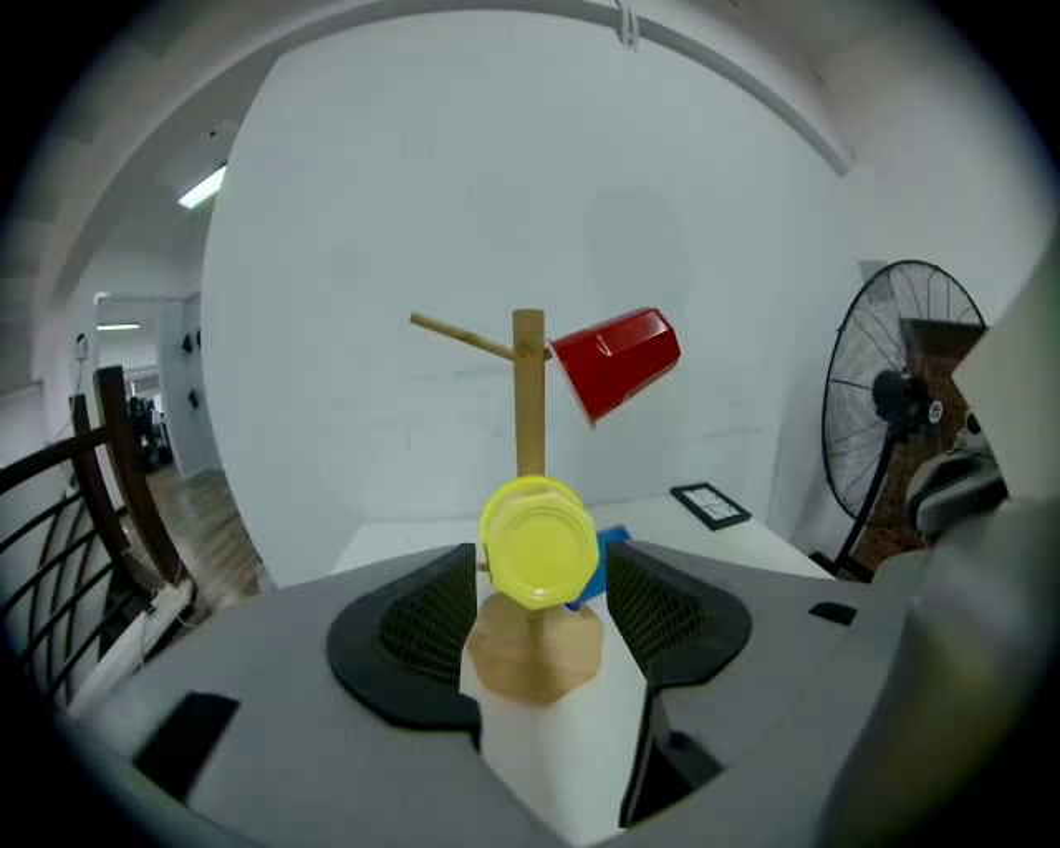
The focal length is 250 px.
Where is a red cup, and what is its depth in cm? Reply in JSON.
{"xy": [608, 360], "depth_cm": 14.7}
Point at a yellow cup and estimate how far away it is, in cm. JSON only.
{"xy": [535, 529], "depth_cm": 9.4}
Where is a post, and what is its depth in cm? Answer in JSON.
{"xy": [527, 322], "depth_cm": 15.1}
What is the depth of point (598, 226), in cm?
38.2
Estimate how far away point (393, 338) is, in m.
0.38
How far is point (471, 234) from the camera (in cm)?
35.8
